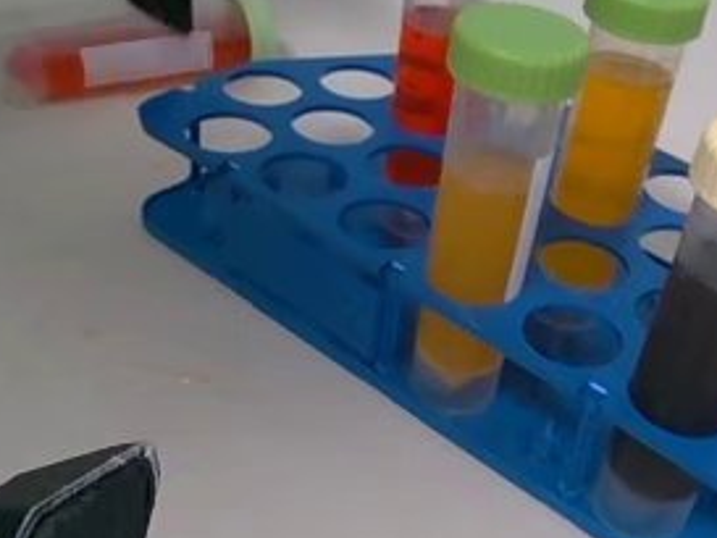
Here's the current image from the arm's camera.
Operator: Depth estimate for pixel x=135, y=174, please.
Robot: approx. 40.7 centimetres
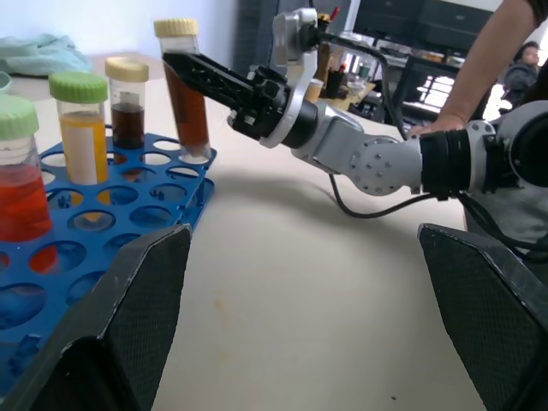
Operator: Depth estimate for pixel x=301, y=284, please.
Robot: approx. 25.7 centimetres
